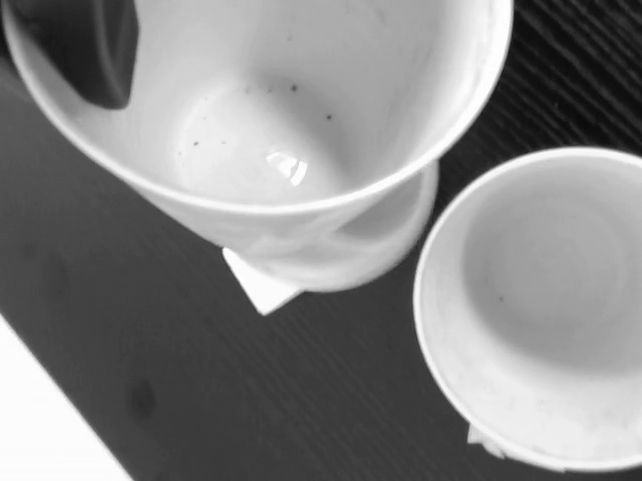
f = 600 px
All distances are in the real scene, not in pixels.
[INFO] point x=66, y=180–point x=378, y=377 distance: 7.8 in
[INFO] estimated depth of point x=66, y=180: 13.2 in
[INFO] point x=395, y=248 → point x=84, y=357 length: 7.9 in
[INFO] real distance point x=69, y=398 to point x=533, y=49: 11.9 in
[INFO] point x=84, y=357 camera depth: 13.7 in
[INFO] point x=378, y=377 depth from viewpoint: 11.2 in
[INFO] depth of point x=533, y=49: 9.6 in
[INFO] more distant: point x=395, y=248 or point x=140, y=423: point x=140, y=423
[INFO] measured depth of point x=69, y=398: 13.7 in
